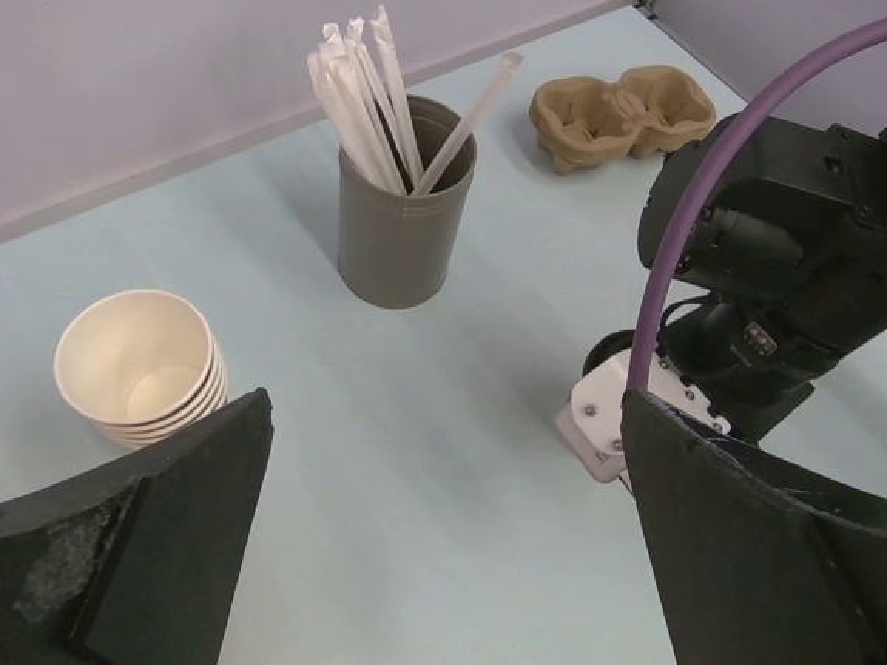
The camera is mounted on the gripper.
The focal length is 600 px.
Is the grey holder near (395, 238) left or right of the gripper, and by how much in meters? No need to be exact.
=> 0.04 metres left.
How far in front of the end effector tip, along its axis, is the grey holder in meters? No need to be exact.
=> 0.27 metres.
